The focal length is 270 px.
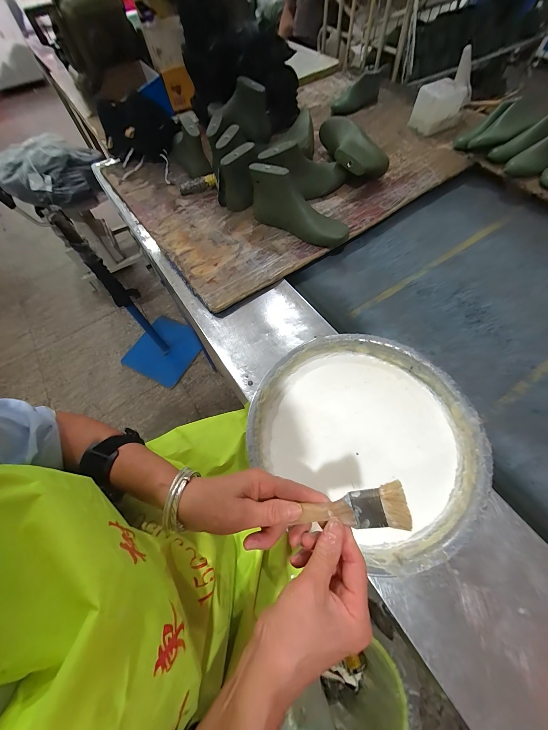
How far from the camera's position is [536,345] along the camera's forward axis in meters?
0.556

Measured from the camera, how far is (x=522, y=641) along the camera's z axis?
0.340 meters

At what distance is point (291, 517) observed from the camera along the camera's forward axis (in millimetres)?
248

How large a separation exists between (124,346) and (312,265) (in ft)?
3.943

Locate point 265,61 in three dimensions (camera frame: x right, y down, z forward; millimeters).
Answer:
(-26, -905, 796)

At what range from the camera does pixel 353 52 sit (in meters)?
1.201

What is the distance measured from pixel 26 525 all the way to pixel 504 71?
2530 millimetres

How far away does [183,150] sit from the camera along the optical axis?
84.7 centimetres

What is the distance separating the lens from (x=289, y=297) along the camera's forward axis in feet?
2.050

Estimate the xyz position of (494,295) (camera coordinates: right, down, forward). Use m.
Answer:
(0.511, -0.160, 0.618)

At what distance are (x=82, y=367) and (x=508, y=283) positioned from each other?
1.785m

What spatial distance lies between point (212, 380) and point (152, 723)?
1.193m

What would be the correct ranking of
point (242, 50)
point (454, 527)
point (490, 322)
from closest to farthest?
point (454, 527) < point (490, 322) < point (242, 50)

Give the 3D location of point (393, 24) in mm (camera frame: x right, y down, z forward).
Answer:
(456, -1301, 1017)

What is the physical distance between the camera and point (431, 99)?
31.81 inches

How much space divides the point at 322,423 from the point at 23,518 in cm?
35.8

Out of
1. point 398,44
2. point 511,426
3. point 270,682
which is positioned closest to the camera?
point 270,682

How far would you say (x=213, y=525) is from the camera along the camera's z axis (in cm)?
23.5

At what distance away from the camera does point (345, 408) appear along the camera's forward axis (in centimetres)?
44.3

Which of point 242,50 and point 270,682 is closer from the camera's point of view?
point 270,682

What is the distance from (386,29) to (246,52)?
71.1cm

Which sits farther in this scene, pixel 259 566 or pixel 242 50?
pixel 242 50

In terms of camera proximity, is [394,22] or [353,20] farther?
[353,20]
